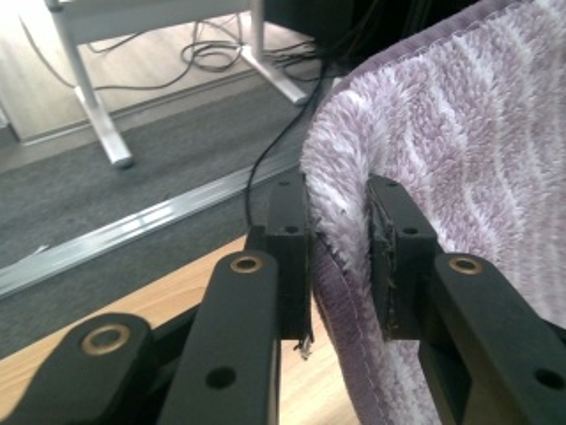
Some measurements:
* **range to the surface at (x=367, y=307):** 9.0 centimetres
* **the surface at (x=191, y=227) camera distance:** 122.5 centimetres
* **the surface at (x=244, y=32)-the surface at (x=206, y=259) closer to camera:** the surface at (x=206, y=259)
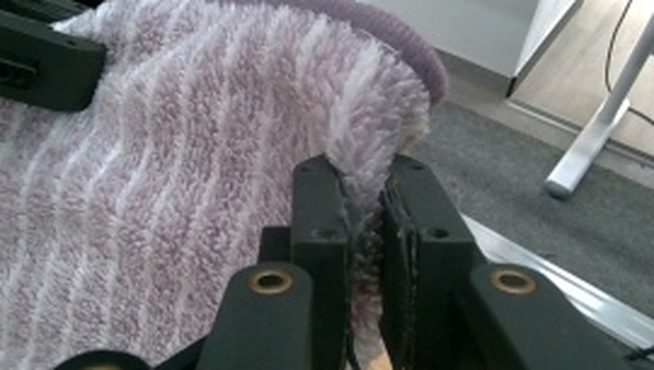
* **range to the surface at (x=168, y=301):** 15.2 centimetres
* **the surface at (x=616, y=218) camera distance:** 134.2 centimetres
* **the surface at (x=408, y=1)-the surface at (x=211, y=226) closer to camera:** the surface at (x=211, y=226)
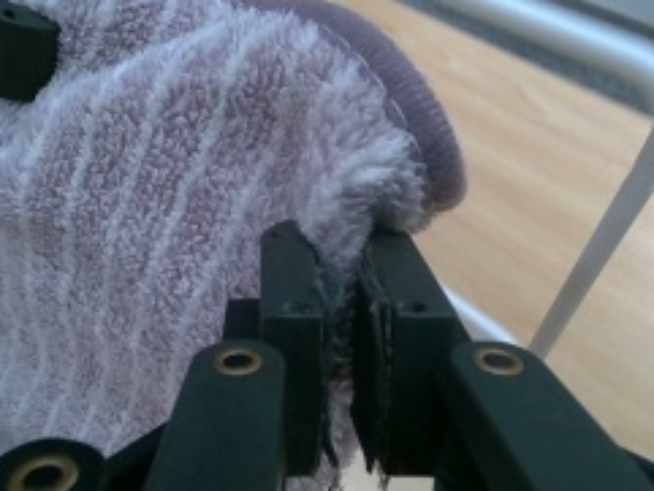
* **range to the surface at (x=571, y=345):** 30.0 centimetres
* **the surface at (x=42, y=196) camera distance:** 13.8 centimetres
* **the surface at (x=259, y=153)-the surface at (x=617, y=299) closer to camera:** the surface at (x=259, y=153)
